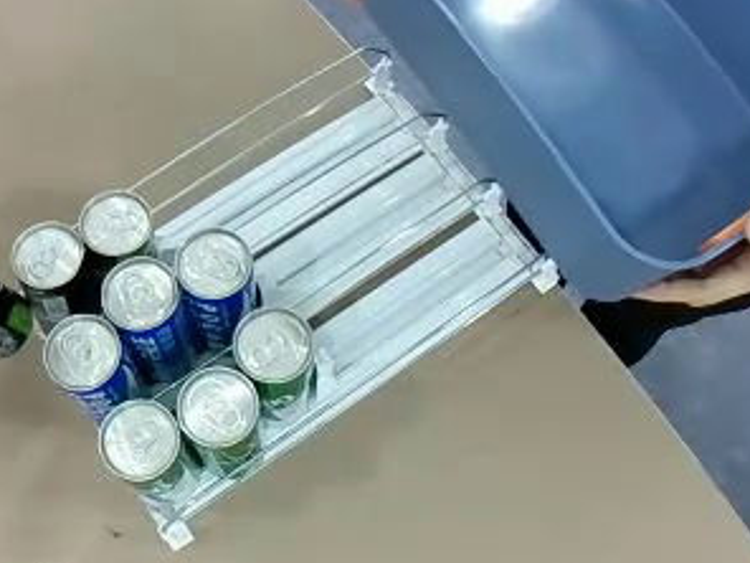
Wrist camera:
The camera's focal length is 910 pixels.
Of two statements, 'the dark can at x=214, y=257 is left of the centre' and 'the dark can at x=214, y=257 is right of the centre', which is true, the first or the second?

the first

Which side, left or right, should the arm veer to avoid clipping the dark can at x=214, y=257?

right

